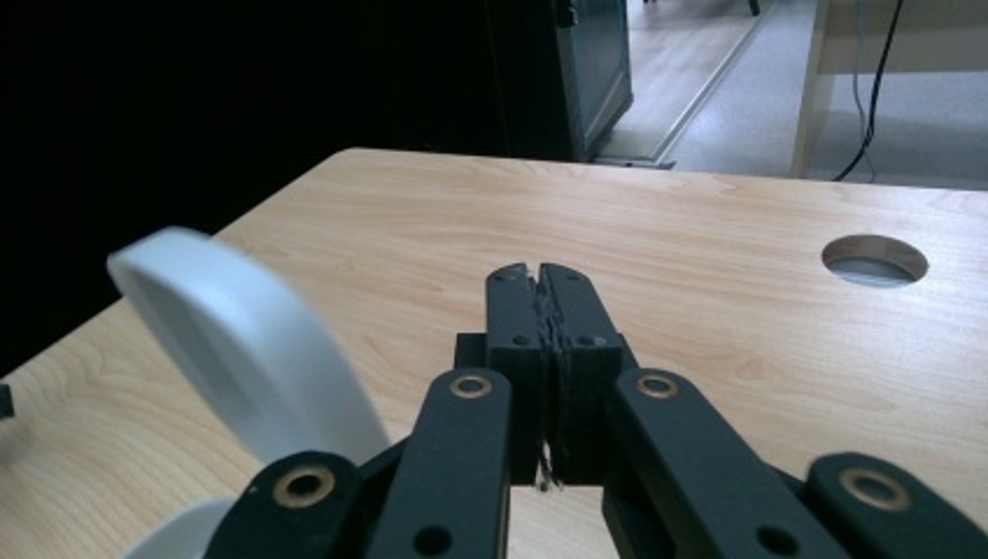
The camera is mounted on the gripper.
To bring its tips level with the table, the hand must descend 5.7 inches.
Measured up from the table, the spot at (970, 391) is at 0.0 inches.
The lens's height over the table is 8.7 inches.
